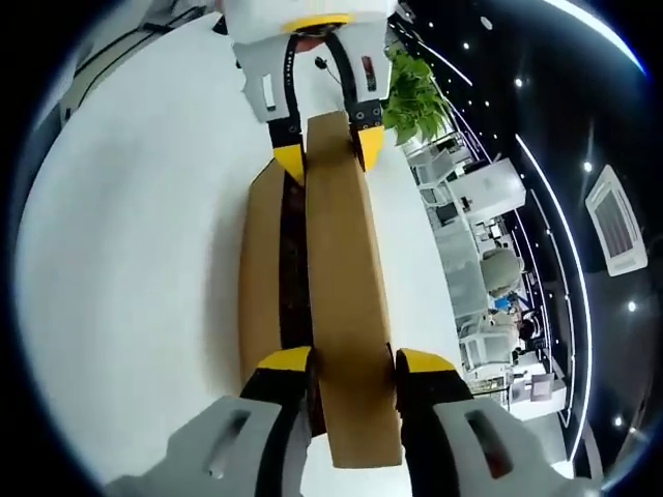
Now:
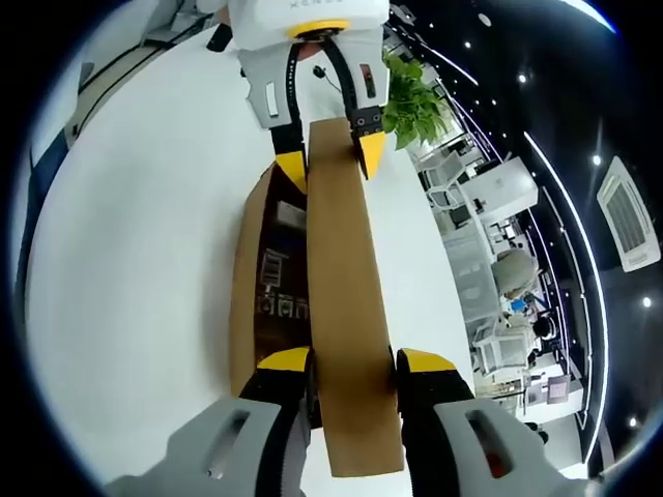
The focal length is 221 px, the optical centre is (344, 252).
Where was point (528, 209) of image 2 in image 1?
[515, 210]
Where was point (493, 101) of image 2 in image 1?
[486, 103]
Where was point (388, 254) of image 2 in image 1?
[387, 249]
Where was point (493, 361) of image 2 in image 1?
[478, 358]
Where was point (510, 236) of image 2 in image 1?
[495, 235]
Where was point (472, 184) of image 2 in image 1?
[460, 183]
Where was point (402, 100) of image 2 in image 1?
[405, 97]
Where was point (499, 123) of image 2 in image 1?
[491, 124]
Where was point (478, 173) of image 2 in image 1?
[466, 172]
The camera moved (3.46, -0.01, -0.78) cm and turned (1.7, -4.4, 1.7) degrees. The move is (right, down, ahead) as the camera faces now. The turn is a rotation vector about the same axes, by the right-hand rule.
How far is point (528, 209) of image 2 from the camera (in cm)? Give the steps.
In image 1: (515, 210)
Lens distortion: too large to triangulate
Depth ≈ 419.5 cm
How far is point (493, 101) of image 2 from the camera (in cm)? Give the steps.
In image 1: (486, 103)
Lens distortion: too large to triangulate
Depth ≈ 354.3 cm
